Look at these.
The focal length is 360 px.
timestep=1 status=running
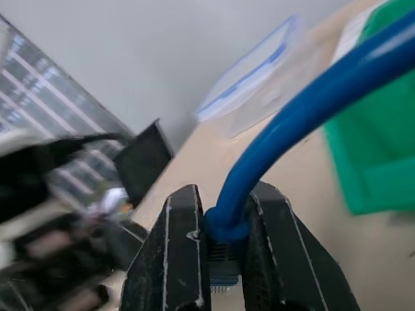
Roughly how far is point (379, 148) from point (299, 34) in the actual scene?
about 29.0 centimetres

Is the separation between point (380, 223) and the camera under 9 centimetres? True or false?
false

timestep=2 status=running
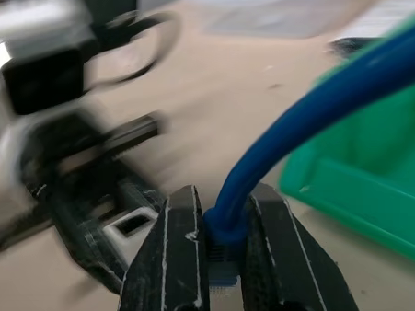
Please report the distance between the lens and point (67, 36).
about 16.4 centimetres

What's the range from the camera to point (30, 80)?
about 15.8 centimetres

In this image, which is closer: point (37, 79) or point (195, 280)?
point (195, 280)

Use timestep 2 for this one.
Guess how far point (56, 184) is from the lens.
about 17.3 centimetres

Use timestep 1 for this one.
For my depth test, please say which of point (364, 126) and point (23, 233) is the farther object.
point (364, 126)

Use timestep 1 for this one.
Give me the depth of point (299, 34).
about 47.9 centimetres

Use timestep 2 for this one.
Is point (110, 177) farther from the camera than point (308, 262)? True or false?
true

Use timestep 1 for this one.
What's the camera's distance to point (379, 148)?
about 23.3 centimetres

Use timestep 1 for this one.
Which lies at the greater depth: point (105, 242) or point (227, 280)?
point (105, 242)

